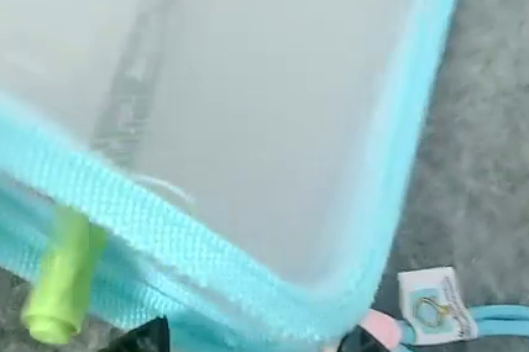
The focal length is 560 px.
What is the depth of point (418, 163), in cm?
22.7
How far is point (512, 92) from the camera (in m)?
0.232
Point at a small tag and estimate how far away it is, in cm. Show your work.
Location: (434, 308)
Edge pixels: (432, 268), (442, 343)
Size in the image = √((442 − 432)² + (343 − 268)²) = 76 px
True size ≈ 3.0 cm
Distance = focal length × true size ÷ size in the image = 560 × 3.0 ÷ 76 = 22.1 cm
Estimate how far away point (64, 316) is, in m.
0.103
